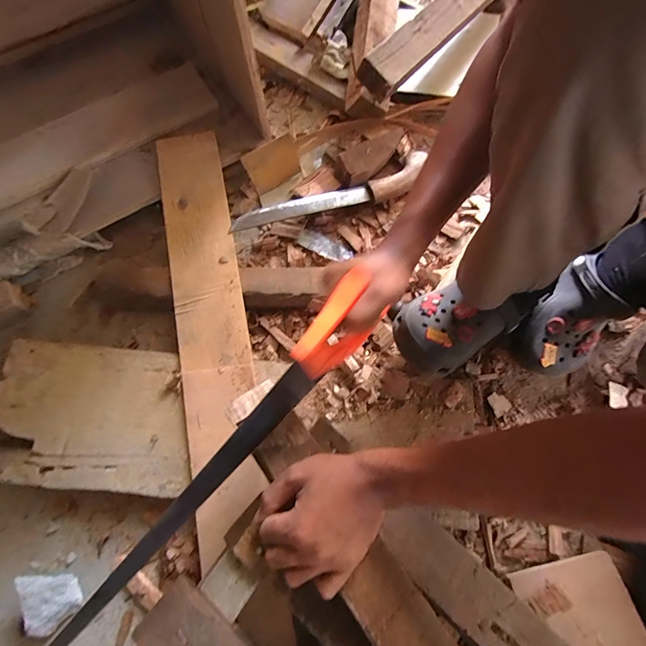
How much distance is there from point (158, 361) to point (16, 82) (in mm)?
637

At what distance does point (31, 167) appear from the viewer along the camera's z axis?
0.58 meters

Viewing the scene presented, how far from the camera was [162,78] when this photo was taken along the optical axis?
0.61 m

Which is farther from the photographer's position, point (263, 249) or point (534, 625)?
point (263, 249)

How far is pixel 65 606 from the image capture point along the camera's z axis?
430mm

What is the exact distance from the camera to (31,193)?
559 millimetres

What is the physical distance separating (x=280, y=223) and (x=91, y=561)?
546 mm

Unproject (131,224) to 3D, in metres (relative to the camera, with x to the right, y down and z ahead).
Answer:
(-0.317, -0.162, 0.573)

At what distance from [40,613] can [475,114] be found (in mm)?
746

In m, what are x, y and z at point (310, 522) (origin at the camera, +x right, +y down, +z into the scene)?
(-0.010, 0.168, 0.291)

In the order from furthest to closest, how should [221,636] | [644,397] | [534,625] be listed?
[644,397] > [534,625] > [221,636]

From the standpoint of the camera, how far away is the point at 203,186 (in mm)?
564

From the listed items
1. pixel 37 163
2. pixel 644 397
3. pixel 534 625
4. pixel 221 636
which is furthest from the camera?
pixel 37 163

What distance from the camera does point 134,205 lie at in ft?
1.84

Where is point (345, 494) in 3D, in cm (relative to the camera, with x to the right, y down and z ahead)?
(2.0, 15.0, 30.3)

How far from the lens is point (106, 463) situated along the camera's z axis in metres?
0.46

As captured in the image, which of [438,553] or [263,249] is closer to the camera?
[438,553]

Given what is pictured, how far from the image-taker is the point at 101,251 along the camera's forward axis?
1.891 feet

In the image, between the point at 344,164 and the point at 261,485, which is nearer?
the point at 261,485

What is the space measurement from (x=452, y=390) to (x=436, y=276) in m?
0.18

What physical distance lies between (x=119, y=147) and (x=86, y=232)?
0.16 meters

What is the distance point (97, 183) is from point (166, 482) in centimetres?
46.7

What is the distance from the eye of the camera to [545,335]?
0.48 metres
